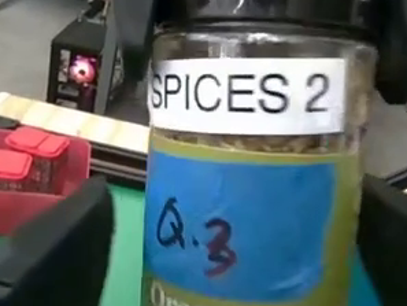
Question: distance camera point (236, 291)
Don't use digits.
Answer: eight centimetres

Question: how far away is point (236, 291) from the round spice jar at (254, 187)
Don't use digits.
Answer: two centimetres

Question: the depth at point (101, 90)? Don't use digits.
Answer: two hundred one centimetres

